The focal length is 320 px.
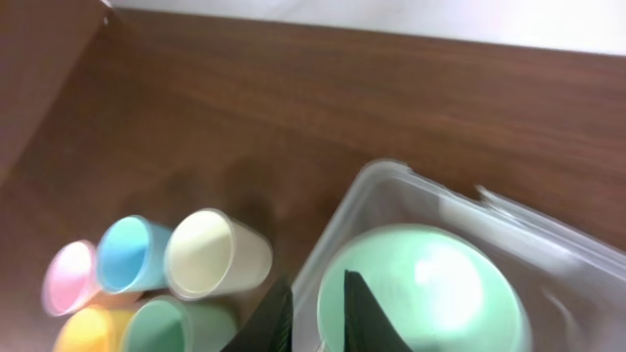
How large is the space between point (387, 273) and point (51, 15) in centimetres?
85.2

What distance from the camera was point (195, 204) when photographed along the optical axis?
0.42 m

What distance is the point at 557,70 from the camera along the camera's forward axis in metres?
0.29

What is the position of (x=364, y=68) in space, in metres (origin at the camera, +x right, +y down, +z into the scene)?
(0.065, -0.128, 0.382)

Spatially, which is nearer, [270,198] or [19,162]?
[270,198]

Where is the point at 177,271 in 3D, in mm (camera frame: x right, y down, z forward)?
(-123, 90, 294)

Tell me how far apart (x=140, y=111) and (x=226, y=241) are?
1.241 ft

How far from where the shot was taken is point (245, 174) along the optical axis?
40.4cm

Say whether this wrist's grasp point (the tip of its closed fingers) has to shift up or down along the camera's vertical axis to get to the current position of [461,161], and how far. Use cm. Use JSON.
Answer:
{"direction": "up", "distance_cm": 4.7}

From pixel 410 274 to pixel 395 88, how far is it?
0.21 metres

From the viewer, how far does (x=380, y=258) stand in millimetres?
234

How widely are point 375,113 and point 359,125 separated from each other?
0.02 m

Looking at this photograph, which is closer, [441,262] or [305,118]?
[441,262]

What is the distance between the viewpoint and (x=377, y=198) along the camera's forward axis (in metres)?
0.24

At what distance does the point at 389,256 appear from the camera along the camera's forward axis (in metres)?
0.23

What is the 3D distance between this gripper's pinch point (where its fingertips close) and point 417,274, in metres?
0.15

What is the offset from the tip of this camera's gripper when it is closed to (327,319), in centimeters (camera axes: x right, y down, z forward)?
(1.3, 7.2, 13.9)

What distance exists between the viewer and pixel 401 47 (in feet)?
1.21

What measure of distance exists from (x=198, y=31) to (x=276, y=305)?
23.43 inches

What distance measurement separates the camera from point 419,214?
0.797 feet

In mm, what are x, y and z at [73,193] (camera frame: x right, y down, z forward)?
(-415, 32, 552)

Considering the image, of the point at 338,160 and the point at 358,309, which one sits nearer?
the point at 358,309

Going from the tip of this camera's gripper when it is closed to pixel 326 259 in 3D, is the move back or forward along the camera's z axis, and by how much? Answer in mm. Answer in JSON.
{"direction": "forward", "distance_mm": 150}

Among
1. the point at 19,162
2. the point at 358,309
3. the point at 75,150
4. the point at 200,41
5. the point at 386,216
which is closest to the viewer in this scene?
the point at 358,309

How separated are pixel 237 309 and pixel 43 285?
0.38 metres

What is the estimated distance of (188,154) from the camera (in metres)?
0.46

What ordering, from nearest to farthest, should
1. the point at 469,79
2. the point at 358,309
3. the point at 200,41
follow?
the point at 358,309 < the point at 469,79 < the point at 200,41
